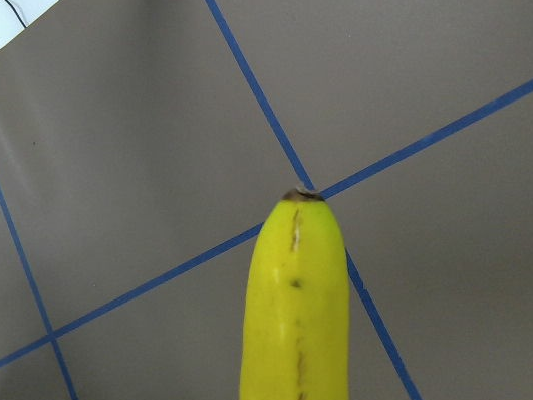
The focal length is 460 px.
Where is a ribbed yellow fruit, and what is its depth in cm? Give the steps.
Location: (304, 351)
Endpoints: (245, 310), (348, 310)
Size in the image = 348 - 245 = 103 px
True size ≈ 4.2 cm
Depth = focal length * true size / size in the image = 460 * 4.2 / 103 = 18.8 cm
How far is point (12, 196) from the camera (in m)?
0.660
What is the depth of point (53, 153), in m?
0.637
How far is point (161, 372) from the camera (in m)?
0.560
